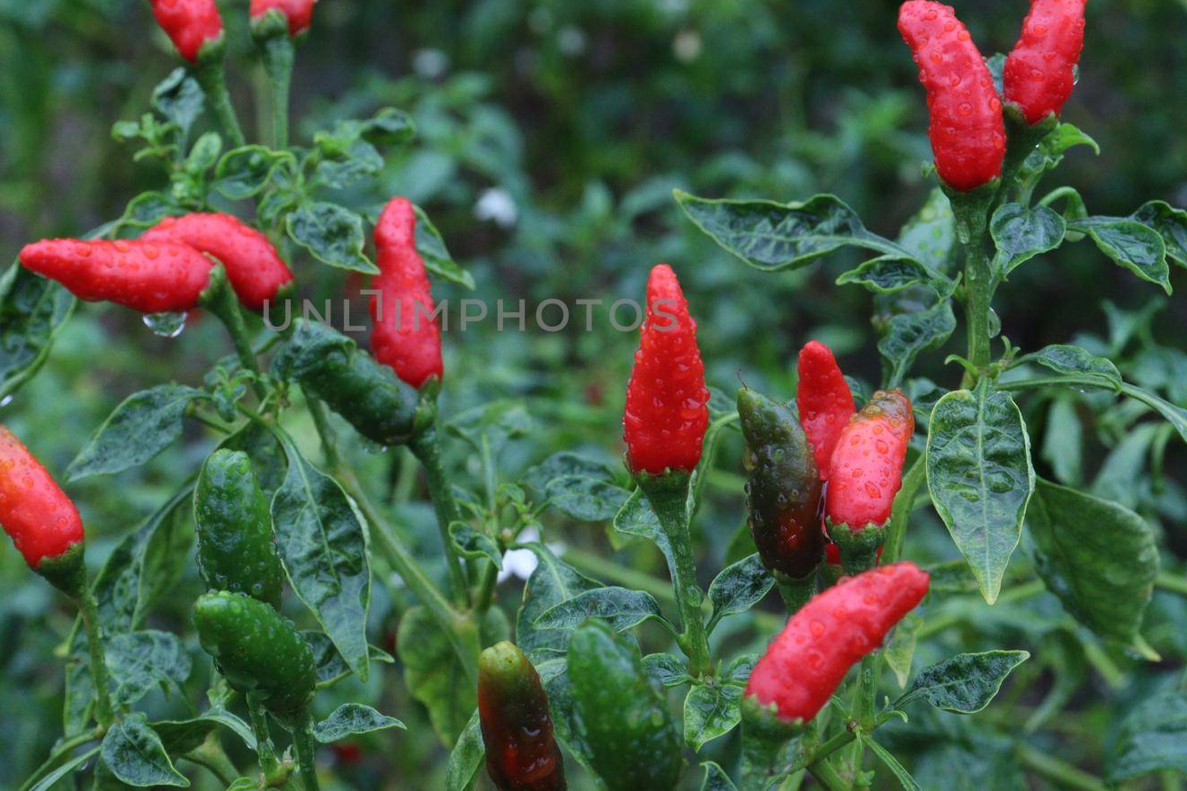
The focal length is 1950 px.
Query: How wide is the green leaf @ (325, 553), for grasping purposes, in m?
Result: 0.013 metres
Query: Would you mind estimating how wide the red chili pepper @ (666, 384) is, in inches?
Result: 0.5 inches
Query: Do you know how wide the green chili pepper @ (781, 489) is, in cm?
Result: 1.1 centimetres
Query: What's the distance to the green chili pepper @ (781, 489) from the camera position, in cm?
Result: 27.4 centimetres
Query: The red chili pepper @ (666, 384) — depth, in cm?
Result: 28.2 centimetres
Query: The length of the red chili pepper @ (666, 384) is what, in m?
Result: 0.030 metres
